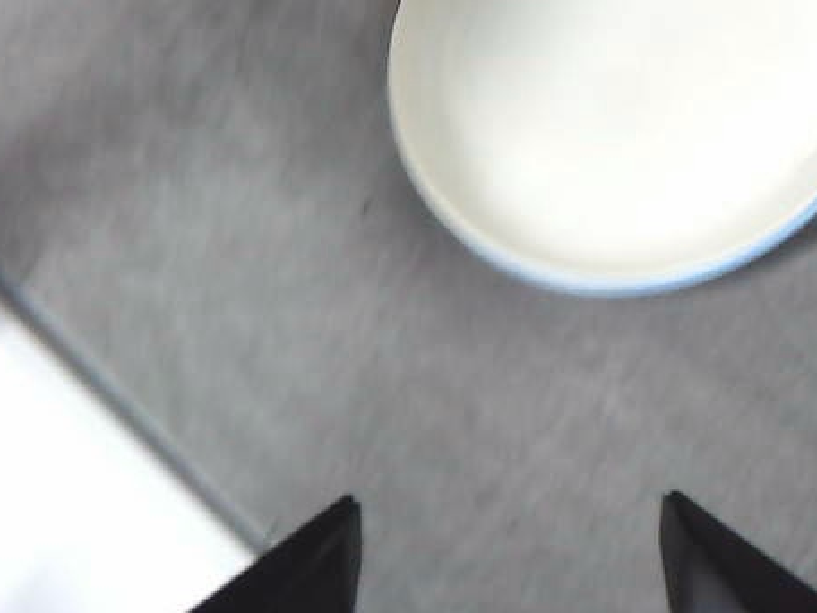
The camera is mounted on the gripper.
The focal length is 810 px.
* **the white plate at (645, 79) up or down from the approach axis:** up
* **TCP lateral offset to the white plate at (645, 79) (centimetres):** 6 to the right
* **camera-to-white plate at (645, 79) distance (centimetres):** 34
